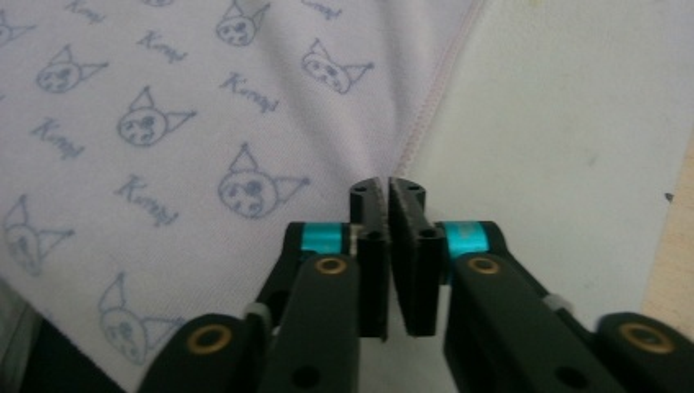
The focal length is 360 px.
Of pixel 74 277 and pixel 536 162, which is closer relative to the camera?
pixel 74 277

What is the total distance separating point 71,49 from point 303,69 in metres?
0.111

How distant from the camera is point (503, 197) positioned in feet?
0.388

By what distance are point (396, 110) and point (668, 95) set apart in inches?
3.92

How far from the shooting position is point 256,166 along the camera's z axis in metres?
0.117

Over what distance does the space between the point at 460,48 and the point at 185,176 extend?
0.390 ft

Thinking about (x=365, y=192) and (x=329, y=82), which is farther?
(x=329, y=82)

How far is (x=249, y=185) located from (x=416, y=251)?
6.2cm

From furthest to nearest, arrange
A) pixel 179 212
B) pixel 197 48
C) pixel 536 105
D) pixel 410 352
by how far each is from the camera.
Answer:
pixel 197 48
pixel 536 105
pixel 179 212
pixel 410 352

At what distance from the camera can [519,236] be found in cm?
10.8

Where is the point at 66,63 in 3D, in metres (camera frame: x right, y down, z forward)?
(-0.126, -0.060, 0.158)

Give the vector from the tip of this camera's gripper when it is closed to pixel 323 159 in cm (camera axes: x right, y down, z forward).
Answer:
(-1.6, -1.8, 0.4)

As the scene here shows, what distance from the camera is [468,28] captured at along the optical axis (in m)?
0.153

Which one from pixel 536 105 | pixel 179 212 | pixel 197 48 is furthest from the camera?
pixel 197 48

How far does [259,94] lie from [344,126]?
3.6cm

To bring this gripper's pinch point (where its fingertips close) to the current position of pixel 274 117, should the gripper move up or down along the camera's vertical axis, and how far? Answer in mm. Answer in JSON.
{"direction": "up", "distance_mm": 35}

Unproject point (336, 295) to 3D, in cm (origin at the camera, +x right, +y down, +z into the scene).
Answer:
(-0.2, 1.7, 6.0)

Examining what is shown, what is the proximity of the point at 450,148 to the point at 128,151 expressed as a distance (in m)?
0.115

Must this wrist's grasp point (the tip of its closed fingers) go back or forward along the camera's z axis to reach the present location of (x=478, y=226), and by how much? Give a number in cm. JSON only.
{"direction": "back", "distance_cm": 3.2}

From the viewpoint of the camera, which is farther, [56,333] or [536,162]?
[536,162]

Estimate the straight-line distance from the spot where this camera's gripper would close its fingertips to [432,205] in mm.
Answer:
19

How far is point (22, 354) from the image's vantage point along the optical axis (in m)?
0.100

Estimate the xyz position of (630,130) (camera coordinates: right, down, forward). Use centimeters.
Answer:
(10.1, -2.3, 12.5)

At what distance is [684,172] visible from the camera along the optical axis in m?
0.117

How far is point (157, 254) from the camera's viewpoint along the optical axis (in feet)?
0.339

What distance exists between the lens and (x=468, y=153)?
12.7 centimetres

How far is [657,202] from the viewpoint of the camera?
0.113 meters
